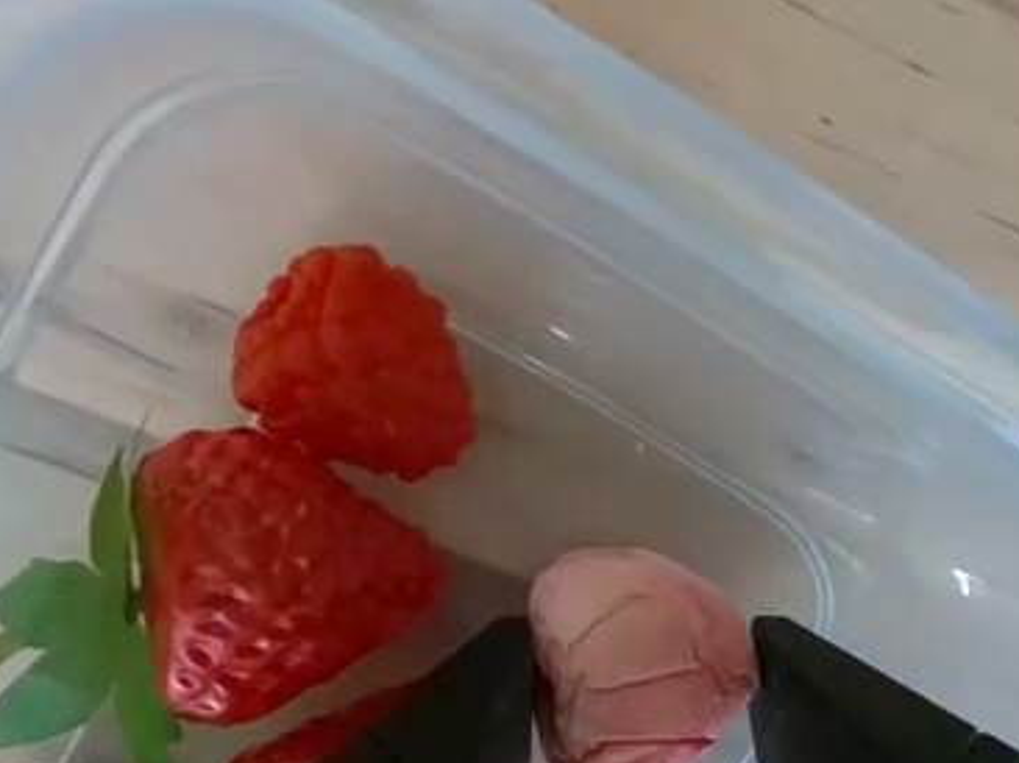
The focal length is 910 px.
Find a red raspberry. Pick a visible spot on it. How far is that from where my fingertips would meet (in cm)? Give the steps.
Where the fingertips would meet: pixel (658, 665), depth ~ 11.0 cm
Red raspberry: pixel (352, 363), depth ~ 9.9 cm
Forward = object depth - fingertip depth = 9.9 - 11.0 = -1.1 cm
Right of the fingertips ~ -3.5 cm
Down from the fingertips ~ -3.5 cm
Distance = sqrt(forward**2 + right**2 + down**2) = sqrt((-1.1)**2 + (-3.5)**2 + (-3.5)**2) = 5.1 cm
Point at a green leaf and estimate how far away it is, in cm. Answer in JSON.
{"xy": [76, 622], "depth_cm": 11.7}
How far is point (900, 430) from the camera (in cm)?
12.2
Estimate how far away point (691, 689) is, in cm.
10.4
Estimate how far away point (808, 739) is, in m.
0.086
